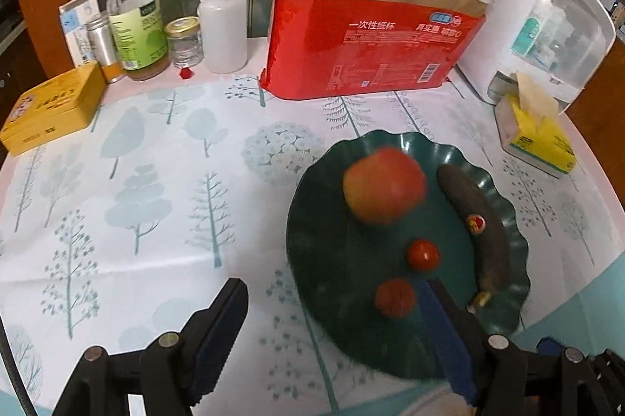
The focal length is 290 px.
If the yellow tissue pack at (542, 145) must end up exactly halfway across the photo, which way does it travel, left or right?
left
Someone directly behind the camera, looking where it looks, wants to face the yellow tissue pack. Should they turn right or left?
right
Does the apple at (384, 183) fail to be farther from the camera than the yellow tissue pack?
yes
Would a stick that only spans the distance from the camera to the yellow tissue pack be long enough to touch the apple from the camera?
yes
